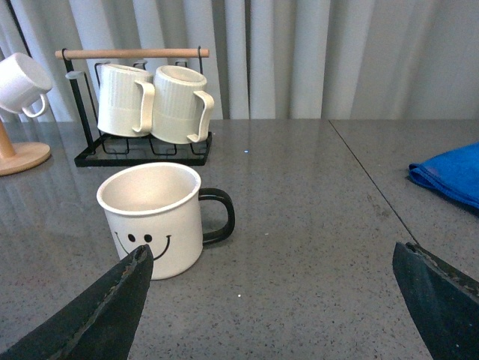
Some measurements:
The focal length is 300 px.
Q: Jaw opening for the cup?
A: around 0.115 m
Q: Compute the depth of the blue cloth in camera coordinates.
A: around 0.425 m
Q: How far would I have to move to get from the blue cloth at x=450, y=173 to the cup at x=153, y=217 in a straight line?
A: around 0.416 m
